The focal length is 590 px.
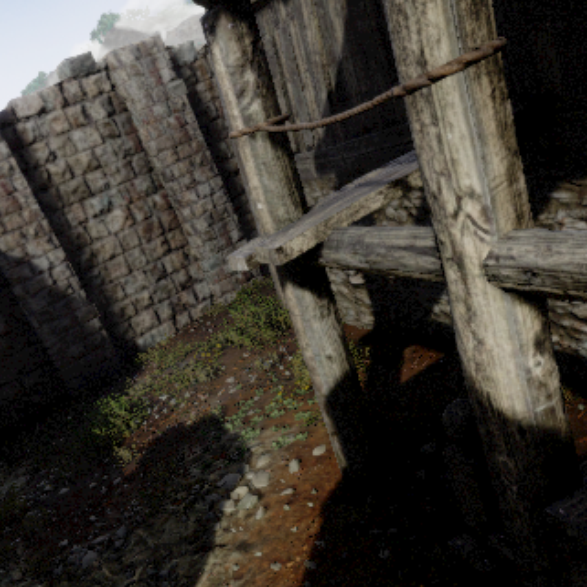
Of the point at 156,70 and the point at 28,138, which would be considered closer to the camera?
the point at 28,138

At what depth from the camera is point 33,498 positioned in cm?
810

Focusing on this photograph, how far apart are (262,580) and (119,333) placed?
8897 millimetres

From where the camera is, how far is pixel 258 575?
511 cm

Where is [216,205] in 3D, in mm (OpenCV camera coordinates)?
(-1889, -2098, 14032)

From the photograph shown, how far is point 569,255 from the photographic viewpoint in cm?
256

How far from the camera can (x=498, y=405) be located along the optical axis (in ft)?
10.7

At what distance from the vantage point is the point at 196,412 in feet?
29.4

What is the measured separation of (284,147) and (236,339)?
640 cm

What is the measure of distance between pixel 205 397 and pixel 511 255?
7.15 meters

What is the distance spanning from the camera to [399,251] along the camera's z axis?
357 centimetres

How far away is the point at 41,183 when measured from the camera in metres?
11.8

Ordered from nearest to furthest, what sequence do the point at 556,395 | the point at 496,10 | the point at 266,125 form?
1. the point at 556,395
2. the point at 266,125
3. the point at 496,10

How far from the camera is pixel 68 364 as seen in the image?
1186 cm

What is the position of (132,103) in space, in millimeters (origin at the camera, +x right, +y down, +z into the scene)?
(-3583, -4196, 12731)

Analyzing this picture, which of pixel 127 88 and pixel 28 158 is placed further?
pixel 127 88

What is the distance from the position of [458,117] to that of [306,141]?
19.2 ft

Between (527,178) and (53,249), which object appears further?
(53,249)

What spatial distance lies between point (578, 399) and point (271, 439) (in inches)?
132

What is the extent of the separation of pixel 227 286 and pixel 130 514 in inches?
315

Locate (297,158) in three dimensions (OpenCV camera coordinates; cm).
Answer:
(1, -201, 894)

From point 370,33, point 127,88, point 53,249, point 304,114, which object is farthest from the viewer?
point 127,88

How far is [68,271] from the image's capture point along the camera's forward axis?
11.8 metres
